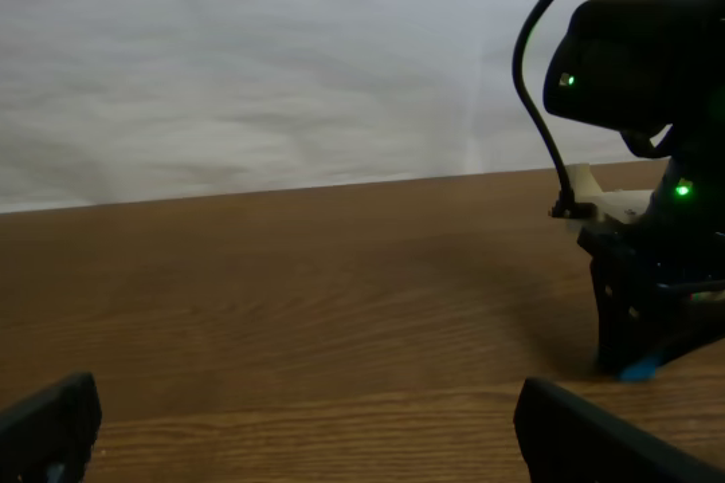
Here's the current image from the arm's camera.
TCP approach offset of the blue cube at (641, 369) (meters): 0.17
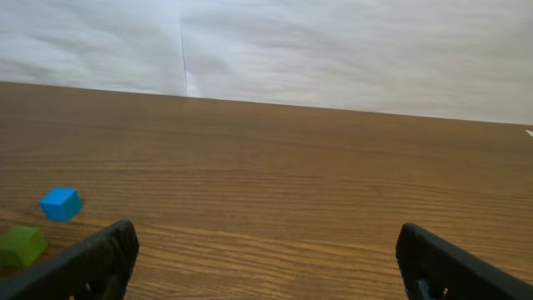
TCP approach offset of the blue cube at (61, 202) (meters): 0.17
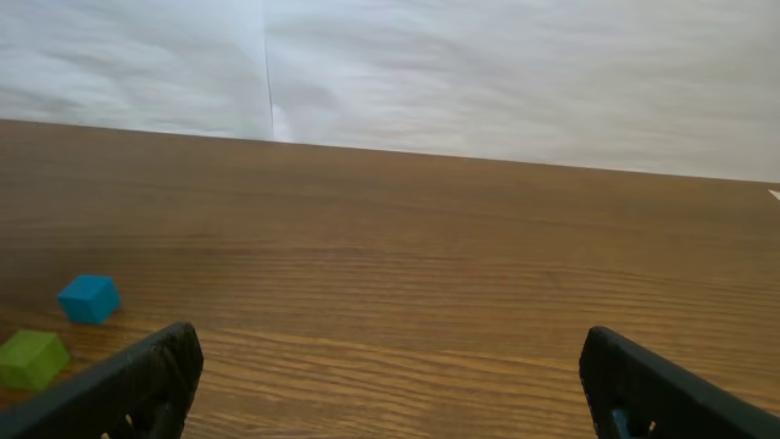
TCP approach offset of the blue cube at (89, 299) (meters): 0.16
